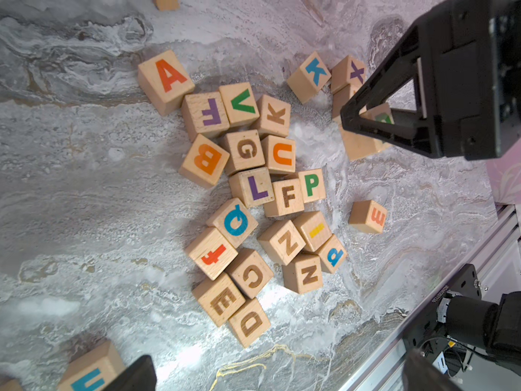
How much jaw opening does the pale wooden letter block at x=209, y=251 require? I need it in cm. Leave out the unit. Answer: 3.3
The pale wooden letter block at x=209, y=251 is how far from the camera? I need it in cm. Leave out the unit. Answer: 20.5
